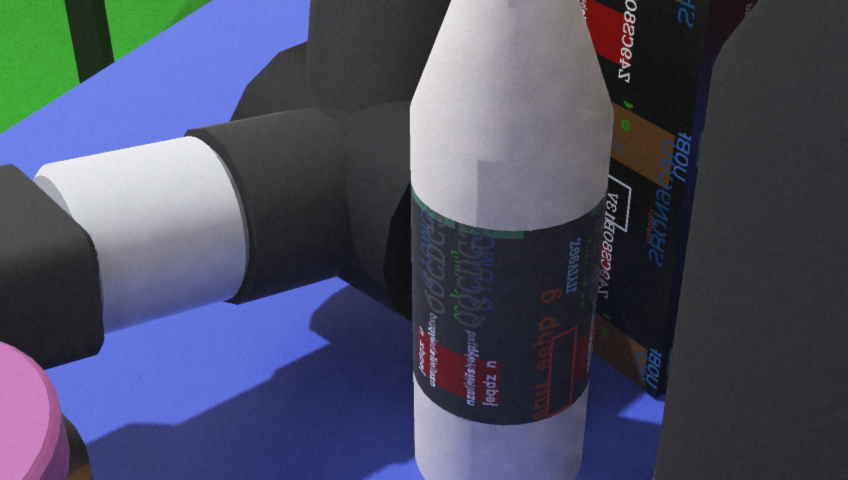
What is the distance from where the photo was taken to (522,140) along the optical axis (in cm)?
32.9

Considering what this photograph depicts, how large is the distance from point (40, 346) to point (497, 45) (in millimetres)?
158

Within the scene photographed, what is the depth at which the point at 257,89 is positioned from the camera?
443mm

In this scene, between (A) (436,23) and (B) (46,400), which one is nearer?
(B) (46,400)

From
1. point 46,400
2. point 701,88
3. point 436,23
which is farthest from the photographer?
point 436,23

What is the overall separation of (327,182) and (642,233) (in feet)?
0.371

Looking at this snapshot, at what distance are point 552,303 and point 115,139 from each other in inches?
13.15

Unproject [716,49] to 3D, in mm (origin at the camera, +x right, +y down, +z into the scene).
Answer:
(91, -60, 376)

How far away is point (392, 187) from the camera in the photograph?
399 millimetres

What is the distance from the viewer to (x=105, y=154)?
388mm

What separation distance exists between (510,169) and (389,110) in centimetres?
9.4

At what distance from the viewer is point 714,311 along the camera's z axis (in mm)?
162

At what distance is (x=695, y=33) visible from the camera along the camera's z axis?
14.67 inches

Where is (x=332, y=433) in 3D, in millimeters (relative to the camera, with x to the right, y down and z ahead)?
(-33, 71, 440)

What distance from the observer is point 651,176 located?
1.352ft

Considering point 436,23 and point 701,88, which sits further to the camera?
point 436,23

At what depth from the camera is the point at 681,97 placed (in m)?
0.387

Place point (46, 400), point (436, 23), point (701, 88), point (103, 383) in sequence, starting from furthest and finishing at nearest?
1. point (103, 383)
2. point (436, 23)
3. point (701, 88)
4. point (46, 400)

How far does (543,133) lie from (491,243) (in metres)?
0.037

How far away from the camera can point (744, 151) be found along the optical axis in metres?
0.147

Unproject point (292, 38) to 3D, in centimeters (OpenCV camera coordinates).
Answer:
(-7.9, -12.1, 72.1)

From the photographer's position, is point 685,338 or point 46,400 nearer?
point 685,338

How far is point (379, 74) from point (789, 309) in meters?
0.285
